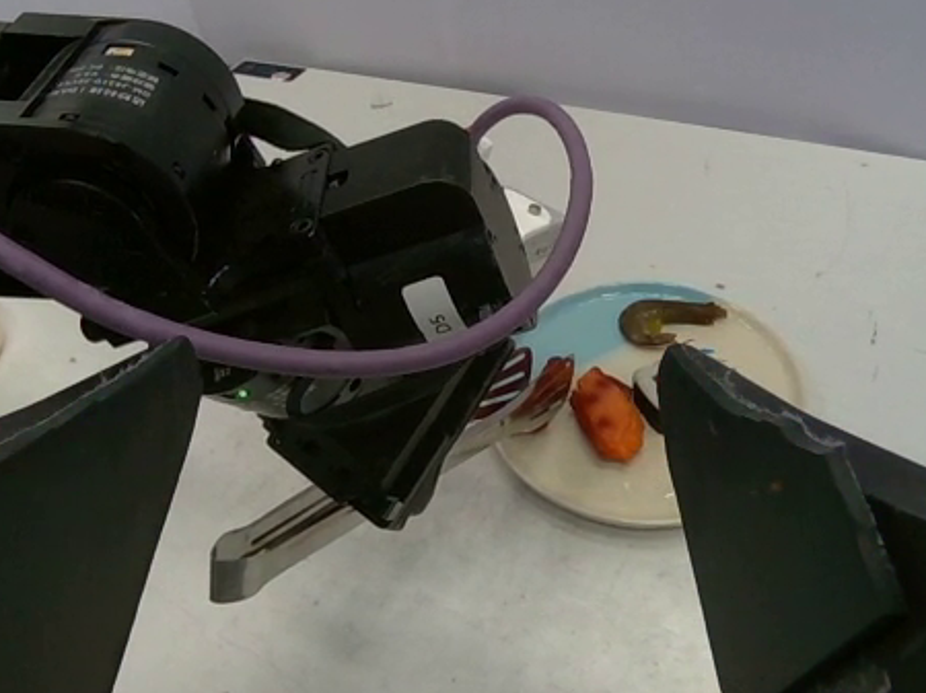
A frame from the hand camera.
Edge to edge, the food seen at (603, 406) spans 3.7 centimeters.
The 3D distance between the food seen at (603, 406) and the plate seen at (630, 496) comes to 5.8 centimeters.
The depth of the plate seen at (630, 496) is 48.6 centimeters.
